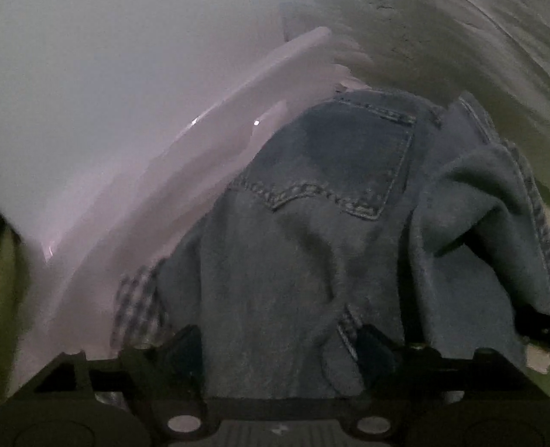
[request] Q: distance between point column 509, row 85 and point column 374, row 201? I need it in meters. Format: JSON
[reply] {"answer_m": 0.237}
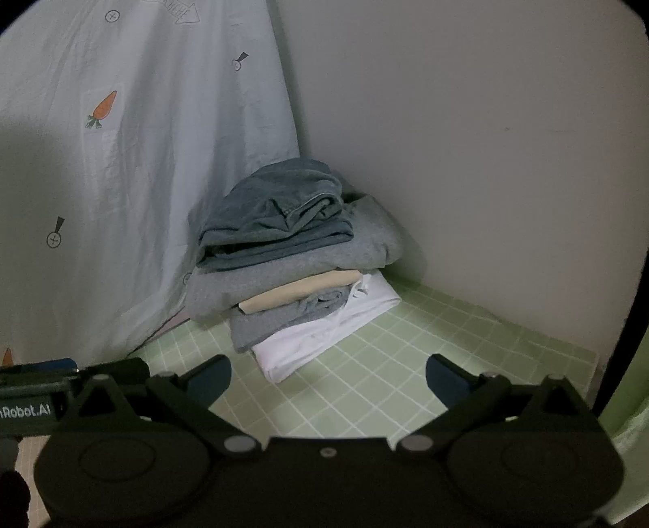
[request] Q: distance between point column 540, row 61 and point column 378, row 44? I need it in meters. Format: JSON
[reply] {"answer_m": 0.232}
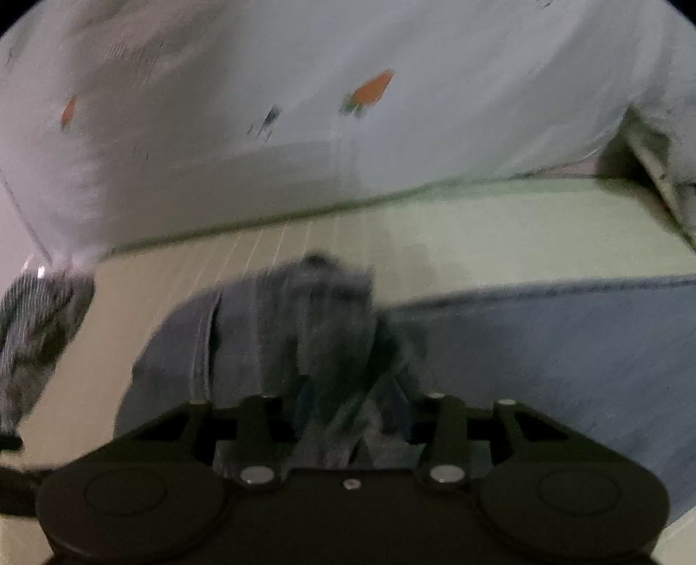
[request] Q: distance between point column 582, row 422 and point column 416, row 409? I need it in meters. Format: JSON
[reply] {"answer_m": 0.164}
